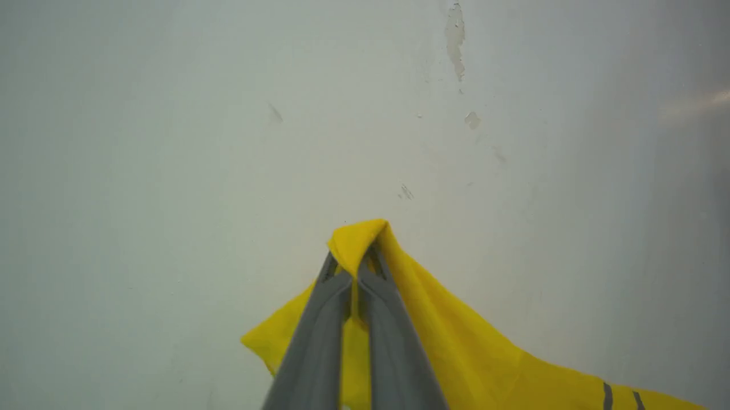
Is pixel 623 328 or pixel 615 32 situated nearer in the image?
pixel 623 328

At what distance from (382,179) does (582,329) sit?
0.272 metres

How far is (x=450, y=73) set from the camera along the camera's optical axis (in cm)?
28.6

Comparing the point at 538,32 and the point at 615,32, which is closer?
the point at 538,32

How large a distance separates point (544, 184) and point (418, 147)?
147mm

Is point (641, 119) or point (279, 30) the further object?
point (641, 119)

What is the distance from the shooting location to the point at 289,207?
0.221 m

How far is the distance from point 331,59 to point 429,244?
0.186 m

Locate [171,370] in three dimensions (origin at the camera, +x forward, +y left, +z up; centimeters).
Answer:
(19.2, 13.4, -12.3)

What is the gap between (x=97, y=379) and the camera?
179 millimetres

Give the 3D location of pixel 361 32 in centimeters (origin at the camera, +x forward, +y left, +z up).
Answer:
(28.6, 0.2, 16.8)

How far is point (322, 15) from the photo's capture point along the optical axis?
27.7cm

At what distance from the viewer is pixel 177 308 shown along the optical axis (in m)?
0.195

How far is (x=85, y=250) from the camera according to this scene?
18.2cm

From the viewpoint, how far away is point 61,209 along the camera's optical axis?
179mm

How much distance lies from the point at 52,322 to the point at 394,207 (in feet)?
0.836

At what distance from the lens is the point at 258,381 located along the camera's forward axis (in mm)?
206

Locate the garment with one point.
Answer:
(455, 341)
